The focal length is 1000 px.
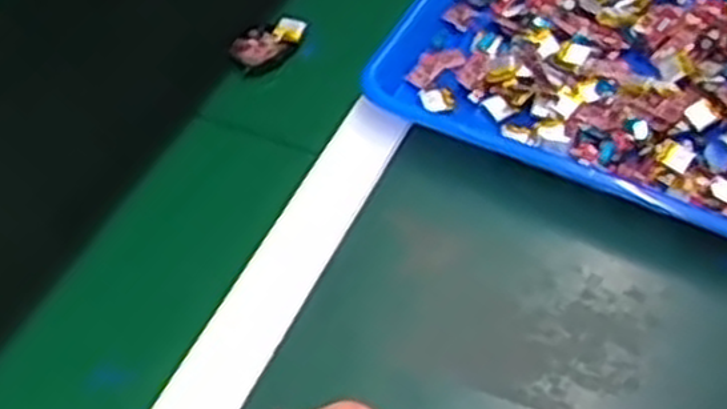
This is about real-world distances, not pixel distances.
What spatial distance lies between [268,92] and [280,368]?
0.215 m

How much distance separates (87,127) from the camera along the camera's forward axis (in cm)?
131.6

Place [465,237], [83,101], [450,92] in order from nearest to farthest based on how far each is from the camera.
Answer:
[465,237], [450,92], [83,101]

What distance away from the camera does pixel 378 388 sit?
537 millimetres

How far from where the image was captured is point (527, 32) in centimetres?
69.4

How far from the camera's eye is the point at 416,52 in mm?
693

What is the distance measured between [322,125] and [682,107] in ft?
0.758

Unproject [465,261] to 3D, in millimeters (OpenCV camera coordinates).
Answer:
(60, 34, 586)

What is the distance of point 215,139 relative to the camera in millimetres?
656

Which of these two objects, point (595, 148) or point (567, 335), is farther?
point (595, 148)

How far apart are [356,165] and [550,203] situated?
0.408 feet

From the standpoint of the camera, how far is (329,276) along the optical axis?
0.581 m

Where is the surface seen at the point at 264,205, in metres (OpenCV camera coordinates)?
(-0.061, 0.001, 0.617)

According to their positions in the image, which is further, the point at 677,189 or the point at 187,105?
the point at 187,105

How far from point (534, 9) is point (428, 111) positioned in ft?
0.419

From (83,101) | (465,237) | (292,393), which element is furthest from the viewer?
(83,101)

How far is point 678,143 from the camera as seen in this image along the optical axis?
632 mm

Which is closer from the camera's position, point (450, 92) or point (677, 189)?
point (677, 189)

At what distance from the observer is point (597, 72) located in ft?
2.231

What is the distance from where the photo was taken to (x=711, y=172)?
621 millimetres

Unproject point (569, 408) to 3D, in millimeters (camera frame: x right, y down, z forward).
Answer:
(109, 108, 526)

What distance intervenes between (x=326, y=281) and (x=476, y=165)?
123mm

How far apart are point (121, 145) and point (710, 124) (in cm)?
88.3
